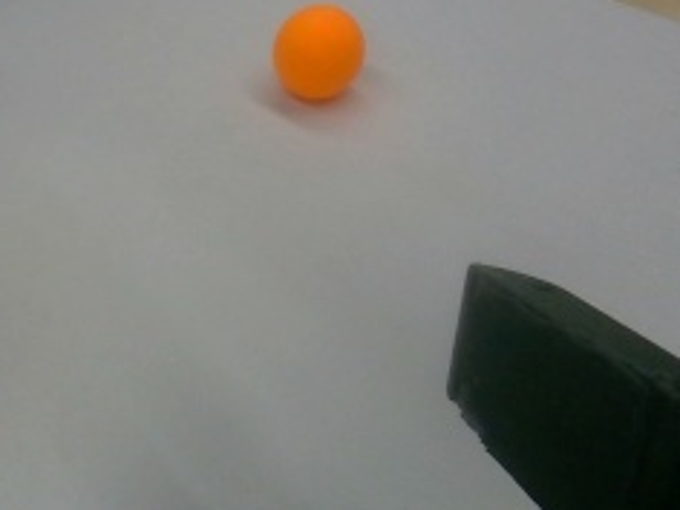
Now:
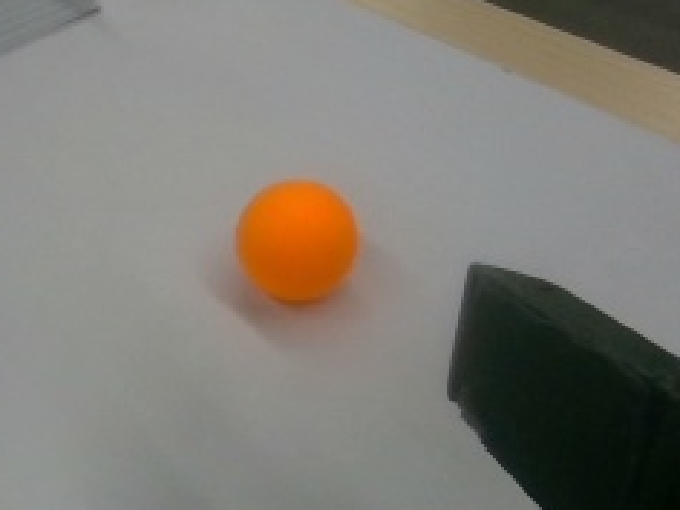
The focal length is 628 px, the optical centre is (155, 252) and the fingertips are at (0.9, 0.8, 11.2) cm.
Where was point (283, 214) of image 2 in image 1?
[308, 29]
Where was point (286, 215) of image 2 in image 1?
[310, 30]
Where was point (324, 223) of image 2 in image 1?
[339, 36]
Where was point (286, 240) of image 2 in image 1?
[310, 48]
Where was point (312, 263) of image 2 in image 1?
[329, 65]
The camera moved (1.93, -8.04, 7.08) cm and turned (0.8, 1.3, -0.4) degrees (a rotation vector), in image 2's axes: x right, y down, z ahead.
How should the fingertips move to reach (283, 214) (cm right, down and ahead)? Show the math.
In image 1: (308, 29)
Lens distortion: small
With the camera's turn undone = (308, 29) rotated by (-0.8, -1.3, 0.4) degrees = (294, 41)
Parallax in y = 41 - 214 = -173 px
Pixels from centre = 41 - 252 = -211 px
Depth = (focal length * move down - pixels from centre * move ahead) / parallax = (628 * (-8.04) - (-211) * 7.08) / (-173) = (-5049.12 - (-1493.88)) / (-173) = -3555.24 / (-173) = 20.6 cm
Right of the camera = (x - centre x) * depth / focal length = (283 - 155) * 20.6 / 628 = 4.2 cm
Down from the camera = (y - centre y) * depth / focal length = (214 - 252) * 20.6 / 628 = -1.2 cm
From the fingertips = (right, down, depth) - fingertips = (4.2, -1.2, 20.6) - (0.9, 0.8, 11.2) = (3.3, -2.0, 9.4) cm
If I closed now, would that point be between the fingertips? no
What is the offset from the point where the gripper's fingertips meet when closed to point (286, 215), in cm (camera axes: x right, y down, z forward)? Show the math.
In image 1: (310, 30)
Lens distortion: small
With the camera's turn undone = (310, 30) rotated by (-0.8, -1.3, 0.4) degrees = (296, 42)
Parallax in y = 42 - 215 = -173 px
Pixels from centre = 42 - 252 = -210 px
Depth = (focal length * move down - pixels from centre * move ahead) / parallax = (628 * (-8.04) - (-210) * 7.08) / (-173) = (-5049.12 - (-1486.8)) / (-173) = -3562.32 / (-173) = 20.6 cm
Right of the camera = (x - centre x) * depth / focal length = (286 - 155) * 20.6 / 628 = 4.3 cm
Down from the camera = (y - centre y) * depth / focal length = (215 - 252) * 20.6 / 628 = -1.2 cm
From the fingertips = (right, down, depth) - fingertips = (4.3, -1.2, 20.6) - (0.9, 0.8, 11.2) = (3.4, -2.0, 9.4) cm
If I closed now, would that point be between the fingertips? no
